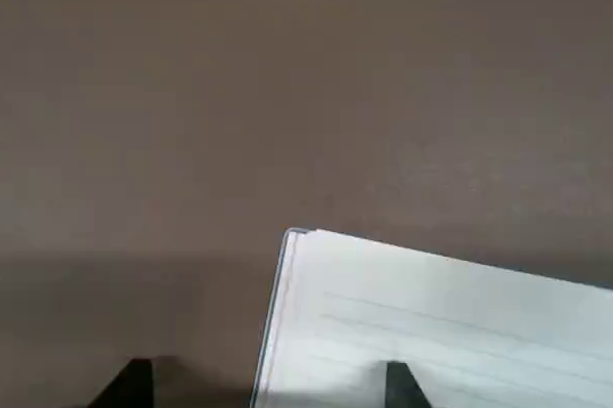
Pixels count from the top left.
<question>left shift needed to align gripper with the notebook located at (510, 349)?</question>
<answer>No.</answer>
